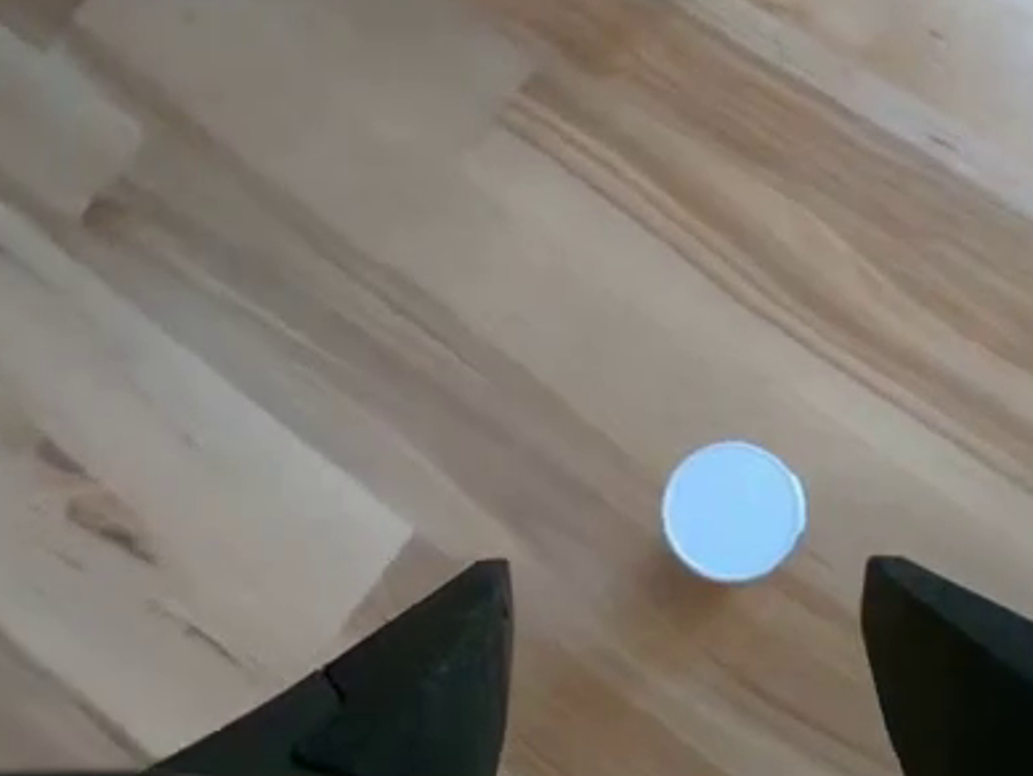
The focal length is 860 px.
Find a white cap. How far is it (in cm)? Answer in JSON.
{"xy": [736, 487], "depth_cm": 16.3}
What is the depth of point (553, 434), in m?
0.232
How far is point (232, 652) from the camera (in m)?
0.230
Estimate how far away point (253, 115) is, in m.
0.259
